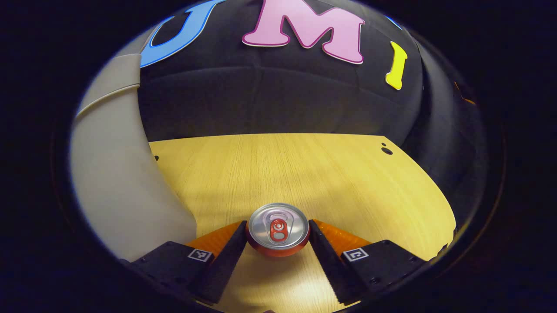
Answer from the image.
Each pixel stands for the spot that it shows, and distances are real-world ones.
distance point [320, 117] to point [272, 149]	209 mm
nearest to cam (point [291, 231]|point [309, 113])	point [291, 231]
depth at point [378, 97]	365 mm
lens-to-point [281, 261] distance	151 mm
